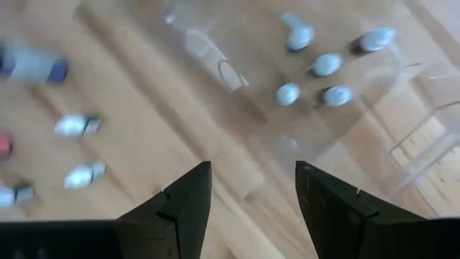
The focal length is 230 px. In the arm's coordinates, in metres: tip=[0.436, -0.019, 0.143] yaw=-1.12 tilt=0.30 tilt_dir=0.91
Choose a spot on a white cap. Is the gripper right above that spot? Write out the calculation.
White cap: at (288, 93)
Where the gripper would land: (261, 135)
Error right in the image: about 0.023 m
Error up in the image: about 0.043 m
Image right, in the arm's axes = (cos(yaw), sin(yaw)) = (cos(-1.12), sin(-1.12)) = (0.436, -0.900)
Image up, in the arm's axes = (-sin(yaw), cos(yaw)) = (0.900, 0.436)
Move = error right * image right + error up * image up = 0.023 * (0.436, -0.900) + 0.043 * (0.900, 0.436) = (0.049, -0.002) m
Goal = tip + move = (0.436, -0.019) + (0.049, -0.002) = (0.485, -0.021) m
Distance to move = sqrt(0.049^2 + (-0.002)^2) = 0.049 m
Lined up (within 0.02 m)? 0.049 >= 0.02, so no
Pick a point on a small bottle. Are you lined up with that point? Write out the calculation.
Small bottle: at (87, 173)
Where the gripper would land: (261, 135)
Error right in the image: about -0.181 m
Error up in the image: about -0.039 m
Image right, in the arm's axes = (cos(yaw), sin(yaw)) = (cos(-1.12), sin(-1.12)) = (0.436, -0.900)
Image up, in the arm's axes = (-sin(yaw), cos(yaw)) = (0.900, 0.436)
Move = error right * image right + error up * image up = -0.181 * (0.436, -0.900) + (-0.039) * (0.900, 0.436) = (-0.114, 0.146) m
Goal = tip + move = (0.436, -0.019) + (-0.114, 0.146) = (0.322, 0.127) m
Distance to move = sqrt((-0.114)^2 + 0.146^2) = 0.185 m
Lined up (within 0.02 m)? 0.185 >= 0.02, so no
